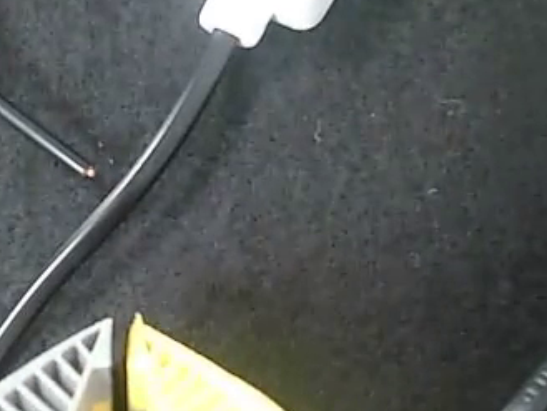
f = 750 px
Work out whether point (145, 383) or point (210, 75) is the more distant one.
point (210, 75)

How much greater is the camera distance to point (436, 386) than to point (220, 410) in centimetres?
about 3.1 centimeters

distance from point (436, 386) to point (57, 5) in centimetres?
about 10.3 centimeters

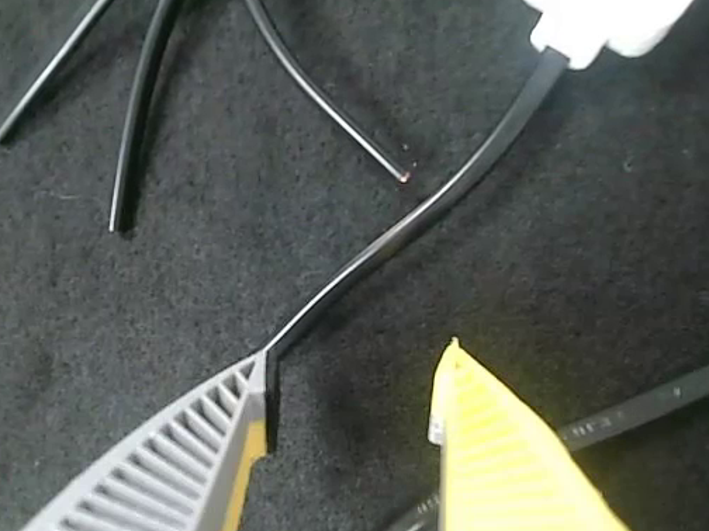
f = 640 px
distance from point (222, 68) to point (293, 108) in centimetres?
about 1.8 centimeters

